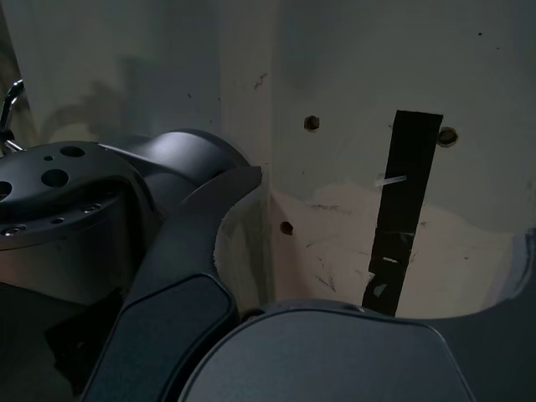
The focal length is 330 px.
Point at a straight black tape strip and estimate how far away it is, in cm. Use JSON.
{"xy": [414, 138], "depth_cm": 15.9}
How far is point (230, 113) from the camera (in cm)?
19.5
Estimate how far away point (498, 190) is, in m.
0.152
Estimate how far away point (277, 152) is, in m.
0.192
